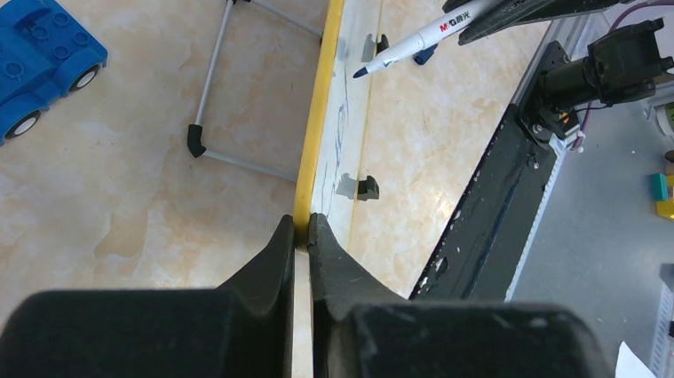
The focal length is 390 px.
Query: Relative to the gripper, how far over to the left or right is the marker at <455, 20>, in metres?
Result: right by 0.071 metres
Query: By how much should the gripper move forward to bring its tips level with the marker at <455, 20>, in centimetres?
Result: approximately 8.8 centimetres
